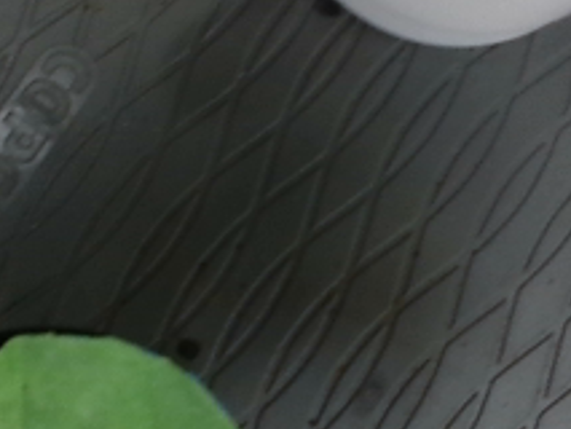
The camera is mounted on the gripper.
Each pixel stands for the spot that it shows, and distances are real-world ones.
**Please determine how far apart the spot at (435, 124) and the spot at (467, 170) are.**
about 1.0 centimeters

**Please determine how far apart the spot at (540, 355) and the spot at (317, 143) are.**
about 5.3 centimeters

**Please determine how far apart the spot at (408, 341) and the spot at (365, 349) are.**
about 0.8 centimeters

